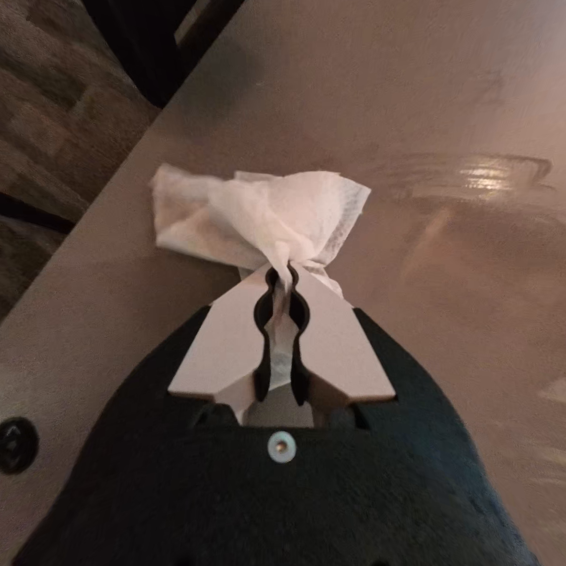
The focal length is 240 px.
<question>What's the camera's distance to the point at <85, 1>?</question>
<answer>It's roughly 11 inches from the lens.</answer>
<question>Estimate how far from the lens the point at <498, 459> is.</question>
<answer>5 inches from the camera.</answer>
<question>Find the difference in distance from the camera, the point at <371, 61> versus the point at <332, 388>.</question>
<answer>The point at <371, 61> is farther by 4 inches.</answer>
<question>How far does the camera sit from the point at <462, 211>?</question>
<answer>Its depth is about 6 inches.</answer>
<question>The point at <406, 395> vs the point at <420, 179>: is the first one nearer the camera? True or false?</question>
<answer>True.</answer>
<question>What's the length of the vector from the point at <420, 179> to the point at <498, 459>?</question>
<answer>Just about 7 inches.</answer>
